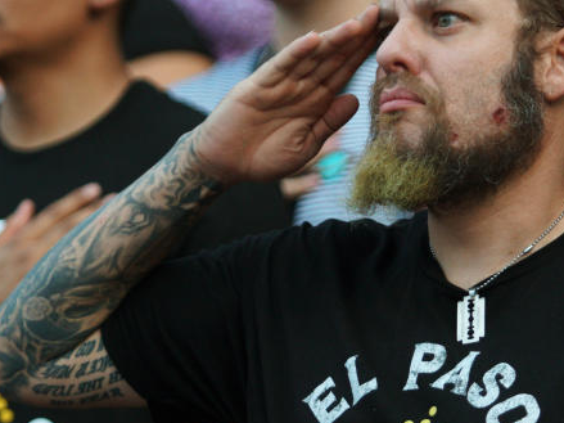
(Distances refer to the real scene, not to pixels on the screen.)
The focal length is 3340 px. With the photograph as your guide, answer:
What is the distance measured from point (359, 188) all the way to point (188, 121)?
1.93m

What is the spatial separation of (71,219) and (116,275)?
107 cm

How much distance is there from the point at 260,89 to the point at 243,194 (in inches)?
53.5

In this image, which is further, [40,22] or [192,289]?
[40,22]

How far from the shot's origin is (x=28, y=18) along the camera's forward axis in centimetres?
707

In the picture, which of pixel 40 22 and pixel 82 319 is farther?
pixel 40 22

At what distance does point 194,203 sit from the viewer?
5182 mm

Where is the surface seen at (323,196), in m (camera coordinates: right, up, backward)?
(0.09, 0.03, -7.15)

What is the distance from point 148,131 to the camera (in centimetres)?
677

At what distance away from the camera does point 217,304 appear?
5.11 meters

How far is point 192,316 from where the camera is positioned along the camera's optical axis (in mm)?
5101

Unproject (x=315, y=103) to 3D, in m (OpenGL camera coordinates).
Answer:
(0.05, 0.17, -5.18)

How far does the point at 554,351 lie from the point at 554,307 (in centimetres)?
12

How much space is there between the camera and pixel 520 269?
15.4ft

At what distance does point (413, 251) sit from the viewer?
4943 mm

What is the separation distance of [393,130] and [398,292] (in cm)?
24

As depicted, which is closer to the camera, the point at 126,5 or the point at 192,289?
the point at 192,289

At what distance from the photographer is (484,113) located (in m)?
4.79

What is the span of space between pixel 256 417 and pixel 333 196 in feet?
7.17

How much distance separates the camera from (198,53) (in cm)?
926

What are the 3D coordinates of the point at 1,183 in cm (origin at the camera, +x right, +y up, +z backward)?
(-57, 6, -681)
